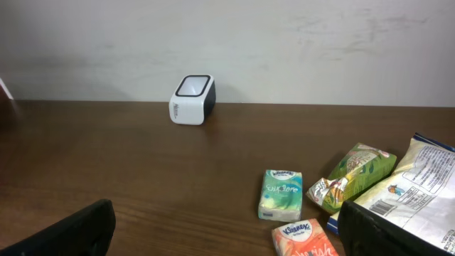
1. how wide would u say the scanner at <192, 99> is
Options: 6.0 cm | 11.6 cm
11.6 cm
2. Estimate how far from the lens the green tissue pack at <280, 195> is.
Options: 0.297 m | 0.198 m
0.297 m
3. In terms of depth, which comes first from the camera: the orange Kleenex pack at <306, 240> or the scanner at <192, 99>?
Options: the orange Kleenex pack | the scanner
the orange Kleenex pack
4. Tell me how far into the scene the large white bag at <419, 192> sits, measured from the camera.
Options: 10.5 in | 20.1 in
10.5 in
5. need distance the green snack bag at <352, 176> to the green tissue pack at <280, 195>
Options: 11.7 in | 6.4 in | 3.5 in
3.5 in
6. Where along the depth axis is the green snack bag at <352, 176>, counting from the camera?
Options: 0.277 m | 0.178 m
0.277 m
